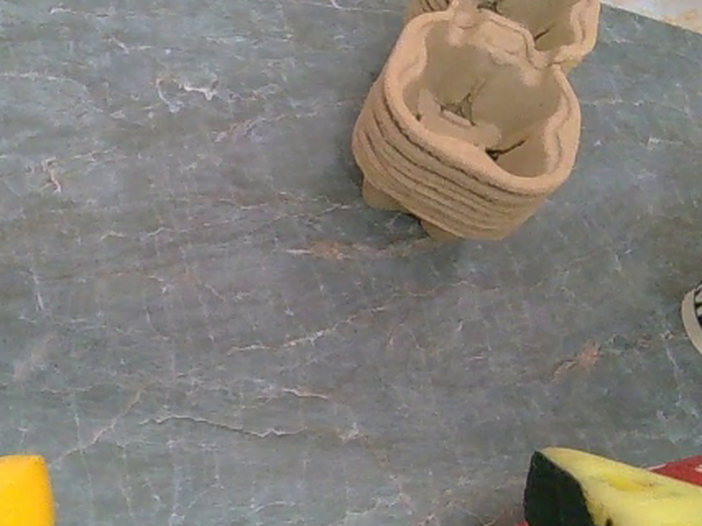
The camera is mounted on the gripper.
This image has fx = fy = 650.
**depth of the point at (x=176, y=357)**
around 308 mm

**What is the depth value of the point at (x=669, y=352)?**
around 421 mm

**Report the depth value at the point at (x=222, y=96).**
around 392 mm

**Quick sanity check: the point at (x=668, y=32) more than 1400 mm out from the camera?**
no

**How far away from the viewer does the point at (x=410, y=503) sit?**
around 317 mm

**Okay, the point at (x=32, y=378) versus the point at (x=387, y=40): which one's closer to the camera?**
the point at (x=32, y=378)

**What is the Euclidean distance between the point at (x=387, y=40) and the point at (x=176, y=357)?**
around 283 mm

